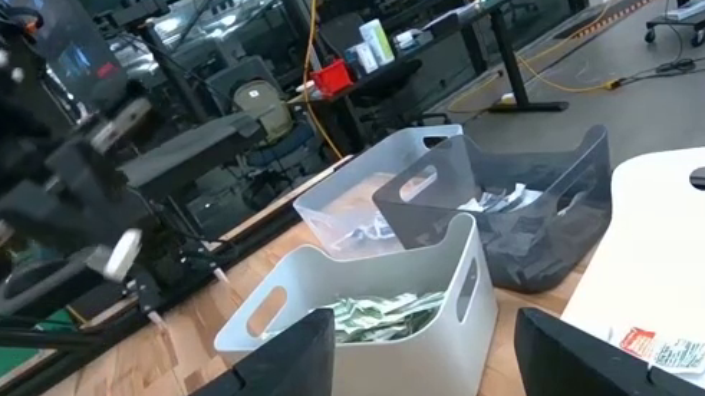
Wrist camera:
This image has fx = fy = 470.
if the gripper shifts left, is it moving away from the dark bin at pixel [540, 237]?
yes
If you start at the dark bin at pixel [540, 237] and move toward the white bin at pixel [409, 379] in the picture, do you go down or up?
down
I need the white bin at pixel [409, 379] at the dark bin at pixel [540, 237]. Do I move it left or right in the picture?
right
